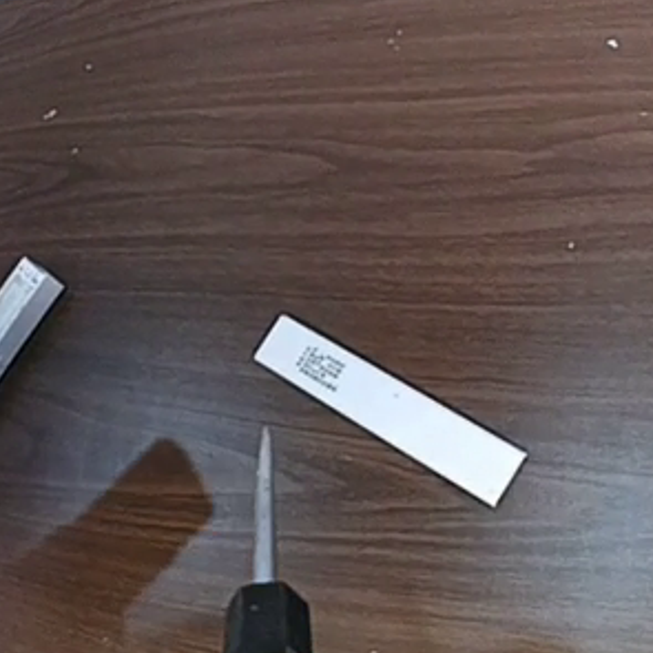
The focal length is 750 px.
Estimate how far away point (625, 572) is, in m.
0.29
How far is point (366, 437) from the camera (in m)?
0.36
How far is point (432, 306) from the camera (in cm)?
37.7
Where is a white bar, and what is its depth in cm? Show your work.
Location: (333, 375)
Opposite edges: (374, 433), (403, 384)
Size in pixels = sqrt((403 - 374)^2 + (433 - 384)^2) = 57 px
Actual size ≈ 2.8 cm
Depth = focal length * actual size / size in pixels = 750 * 2.8 / 57 = 36.8 cm
